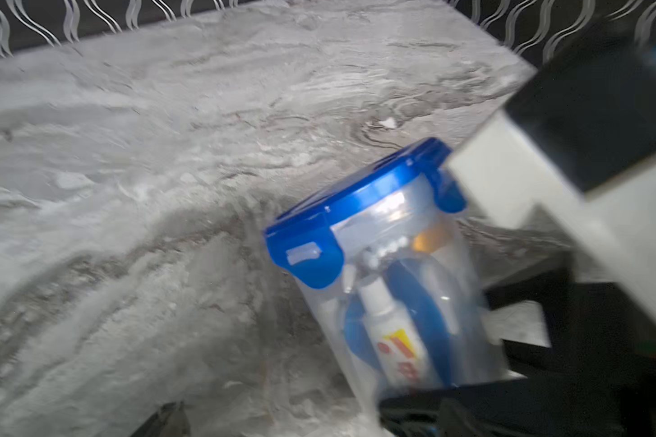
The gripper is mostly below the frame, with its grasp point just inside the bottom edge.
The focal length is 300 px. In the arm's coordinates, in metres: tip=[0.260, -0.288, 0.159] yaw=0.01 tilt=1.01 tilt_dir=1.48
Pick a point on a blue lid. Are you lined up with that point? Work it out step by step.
Blue lid: pixel (362, 195)
Spot straight below the gripper: (279, 430)
Offset right in the picture ≈ 0.015 m
Offset up in the picture ≈ 0.066 m
Picture right, in the arm's axes = (cos(yaw), sin(yaw)) = (cos(0.01), sin(0.01)) = (1.000, 0.010)
Picture up, in the arm's axes = (-sin(yaw), cos(yaw)) = (-0.010, 1.000)
Move = offset right × picture right + offset up × picture up = 0.015 × (1.000, 0.010) + 0.066 × (-0.010, 1.000) = (0.014, 0.066) m
Target = tip + move = (0.260, -0.288) + (0.014, 0.066) = (0.274, -0.222) m
Length of the move = √(0.014² + 0.066²) = 0.067 m
Lined up (within 0.02 m)? 0.067 ≥ 0.02, so no
